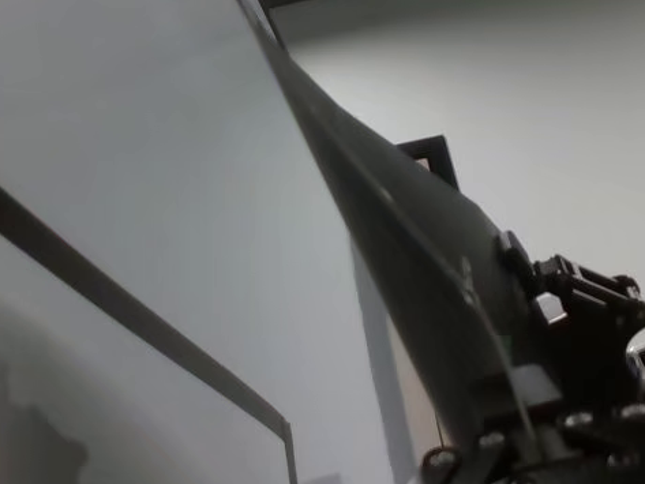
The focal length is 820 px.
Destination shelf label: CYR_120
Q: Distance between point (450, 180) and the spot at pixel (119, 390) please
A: 1.887 m
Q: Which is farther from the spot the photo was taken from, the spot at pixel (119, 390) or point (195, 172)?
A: point (195, 172)
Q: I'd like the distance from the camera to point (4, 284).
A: 0.236 m
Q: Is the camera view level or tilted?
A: Tilted
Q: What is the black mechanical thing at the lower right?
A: Gripper
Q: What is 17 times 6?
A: It is 102.
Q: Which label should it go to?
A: It should go to the shelf labelled CYR_120.
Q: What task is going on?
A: No clear task can be made out in this view.
